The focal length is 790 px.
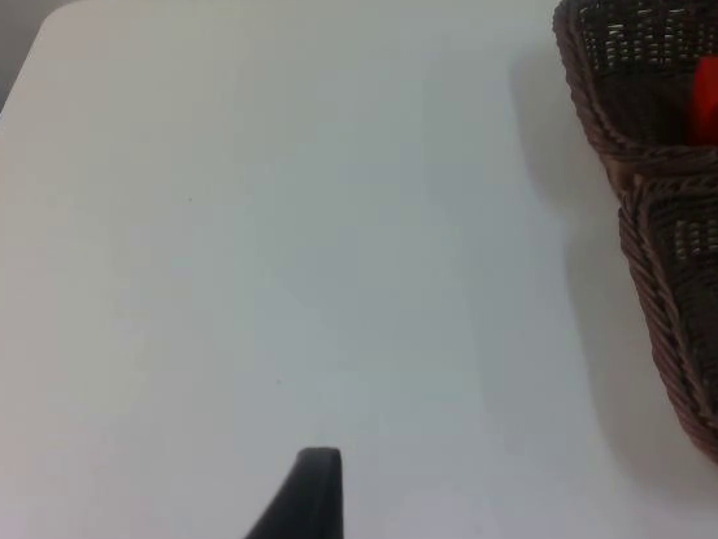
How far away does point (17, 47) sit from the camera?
2.619 ft

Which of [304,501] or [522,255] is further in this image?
[522,255]

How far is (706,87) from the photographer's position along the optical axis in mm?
522

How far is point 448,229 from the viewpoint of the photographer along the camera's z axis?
0.544 m

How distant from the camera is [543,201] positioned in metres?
0.555

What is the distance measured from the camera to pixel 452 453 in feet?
1.425

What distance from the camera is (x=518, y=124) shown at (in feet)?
2.007

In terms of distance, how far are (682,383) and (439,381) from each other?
0.135 m

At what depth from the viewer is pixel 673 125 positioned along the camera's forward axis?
57.6 cm

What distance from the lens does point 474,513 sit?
41.2 centimetres

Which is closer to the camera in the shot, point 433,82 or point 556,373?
point 556,373

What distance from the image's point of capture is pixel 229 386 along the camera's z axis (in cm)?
47.0

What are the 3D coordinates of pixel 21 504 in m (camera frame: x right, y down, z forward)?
(-0.181, 0.126, 0.429)

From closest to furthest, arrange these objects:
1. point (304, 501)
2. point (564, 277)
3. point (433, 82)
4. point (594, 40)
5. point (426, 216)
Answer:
point (304, 501)
point (564, 277)
point (426, 216)
point (594, 40)
point (433, 82)

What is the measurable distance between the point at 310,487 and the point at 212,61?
63.3 cm

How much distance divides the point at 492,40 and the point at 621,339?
1.039 ft

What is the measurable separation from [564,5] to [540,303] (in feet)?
0.768

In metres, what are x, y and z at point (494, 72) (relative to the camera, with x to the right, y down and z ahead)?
(0.110, -0.161, 0.655)

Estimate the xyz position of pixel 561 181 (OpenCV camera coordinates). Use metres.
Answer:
(0.144, -0.063, 0.568)

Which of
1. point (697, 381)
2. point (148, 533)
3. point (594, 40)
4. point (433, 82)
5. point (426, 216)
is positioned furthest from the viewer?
point (433, 82)

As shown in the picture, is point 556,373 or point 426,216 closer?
point 556,373

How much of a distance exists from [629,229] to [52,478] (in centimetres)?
34.9

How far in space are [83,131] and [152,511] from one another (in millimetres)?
333
